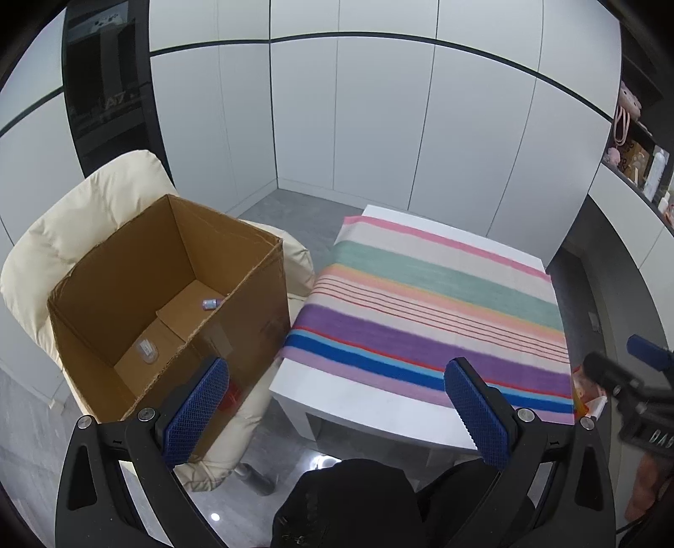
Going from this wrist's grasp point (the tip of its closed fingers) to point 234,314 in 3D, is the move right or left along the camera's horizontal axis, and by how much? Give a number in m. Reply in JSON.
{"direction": "left", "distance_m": 0.107}

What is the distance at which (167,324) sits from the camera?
0.43 m

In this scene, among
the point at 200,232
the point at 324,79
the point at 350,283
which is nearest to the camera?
the point at 200,232

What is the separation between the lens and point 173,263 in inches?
17.65

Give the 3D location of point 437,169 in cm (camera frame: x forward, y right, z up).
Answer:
(112.1, 51.5, 58.0)

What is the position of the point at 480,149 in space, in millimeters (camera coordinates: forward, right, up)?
(940, 677, 634)

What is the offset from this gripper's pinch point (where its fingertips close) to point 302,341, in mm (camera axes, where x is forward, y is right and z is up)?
(269, -50, -53)

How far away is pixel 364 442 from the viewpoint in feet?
2.23

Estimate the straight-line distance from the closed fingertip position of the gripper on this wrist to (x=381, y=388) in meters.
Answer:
0.26

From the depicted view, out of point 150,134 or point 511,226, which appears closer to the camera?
point 150,134

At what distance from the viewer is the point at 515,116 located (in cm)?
73.3

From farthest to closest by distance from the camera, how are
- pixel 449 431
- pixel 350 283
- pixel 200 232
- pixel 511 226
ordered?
pixel 511 226 > pixel 350 283 > pixel 200 232 > pixel 449 431

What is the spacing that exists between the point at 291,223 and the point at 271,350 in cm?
110.1

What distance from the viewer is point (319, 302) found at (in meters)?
0.46

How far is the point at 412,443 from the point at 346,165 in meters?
1.38

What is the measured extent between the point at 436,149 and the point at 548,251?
0.83 meters

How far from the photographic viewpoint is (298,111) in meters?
1.21

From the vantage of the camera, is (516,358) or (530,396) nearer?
(530,396)

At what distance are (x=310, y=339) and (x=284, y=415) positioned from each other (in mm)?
477

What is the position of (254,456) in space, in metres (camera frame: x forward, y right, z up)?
(0.631, -0.243, -0.515)

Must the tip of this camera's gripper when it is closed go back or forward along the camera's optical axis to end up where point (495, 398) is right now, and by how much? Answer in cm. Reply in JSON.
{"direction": "back", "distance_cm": 6.0}

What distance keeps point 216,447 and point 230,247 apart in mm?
318

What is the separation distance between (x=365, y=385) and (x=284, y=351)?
0.440 feet

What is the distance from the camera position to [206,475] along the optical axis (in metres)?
0.28

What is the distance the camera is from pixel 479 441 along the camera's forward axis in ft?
0.22

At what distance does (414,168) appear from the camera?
1183 millimetres
